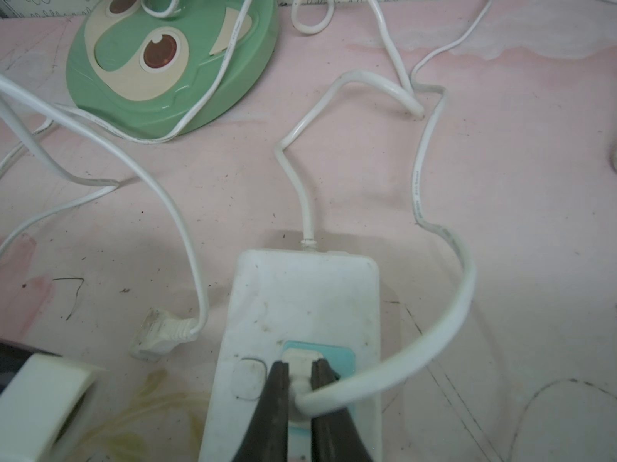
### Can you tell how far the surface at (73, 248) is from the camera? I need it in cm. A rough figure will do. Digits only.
19

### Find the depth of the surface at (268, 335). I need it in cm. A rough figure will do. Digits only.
12

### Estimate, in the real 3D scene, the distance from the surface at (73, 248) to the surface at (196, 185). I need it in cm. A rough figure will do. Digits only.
10

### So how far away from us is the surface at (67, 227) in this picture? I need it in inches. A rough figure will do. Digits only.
8

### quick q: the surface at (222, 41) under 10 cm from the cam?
no

